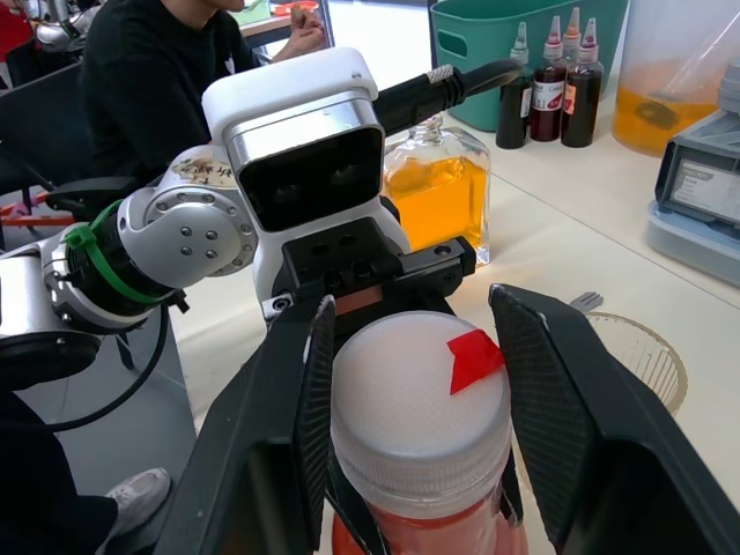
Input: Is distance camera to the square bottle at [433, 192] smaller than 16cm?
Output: Nope
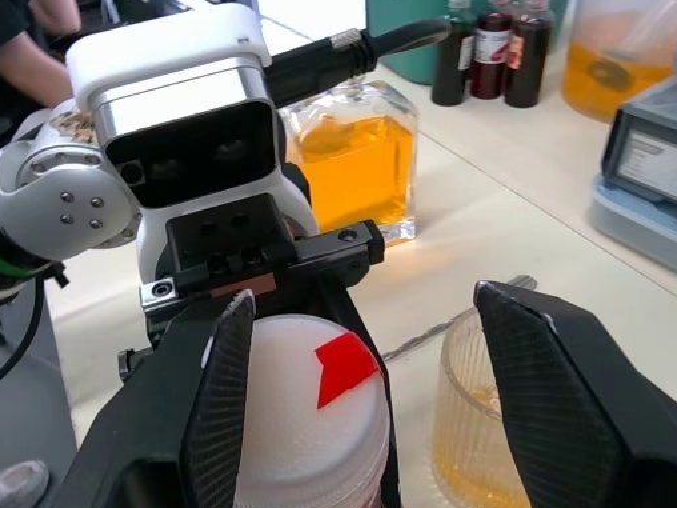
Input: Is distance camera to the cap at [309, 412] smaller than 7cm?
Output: Nope
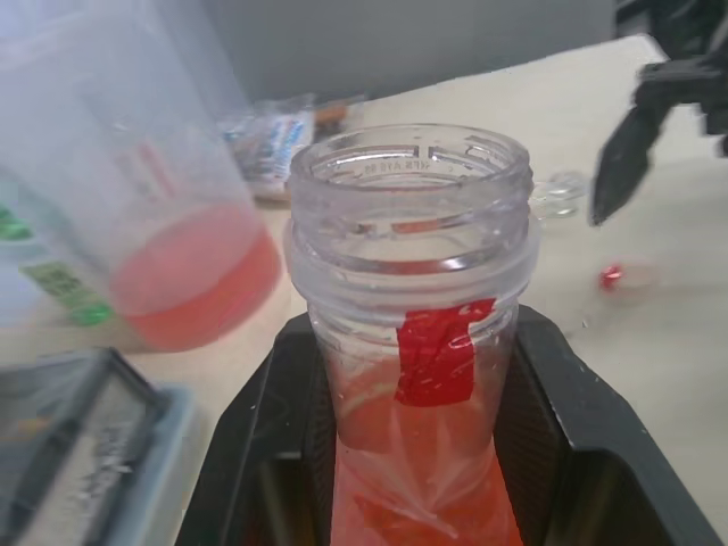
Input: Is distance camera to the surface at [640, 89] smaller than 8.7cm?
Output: Nope
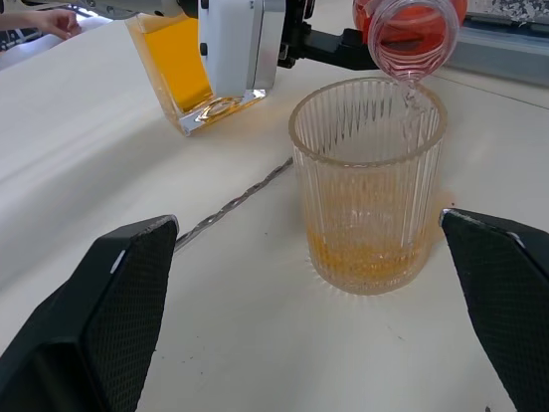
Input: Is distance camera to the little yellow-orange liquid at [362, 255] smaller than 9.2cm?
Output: Nope
